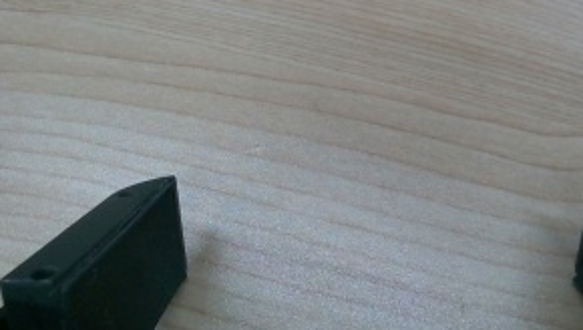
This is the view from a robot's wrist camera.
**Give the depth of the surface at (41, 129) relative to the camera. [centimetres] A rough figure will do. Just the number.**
12

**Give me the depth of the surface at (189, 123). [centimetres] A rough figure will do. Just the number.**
12

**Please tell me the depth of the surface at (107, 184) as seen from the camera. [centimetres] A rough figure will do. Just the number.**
11

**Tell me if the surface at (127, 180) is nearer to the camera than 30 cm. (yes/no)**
yes

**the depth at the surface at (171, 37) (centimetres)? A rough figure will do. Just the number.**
13

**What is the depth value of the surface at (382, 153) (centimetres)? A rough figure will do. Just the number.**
11

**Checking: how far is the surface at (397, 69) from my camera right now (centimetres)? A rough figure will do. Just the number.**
12

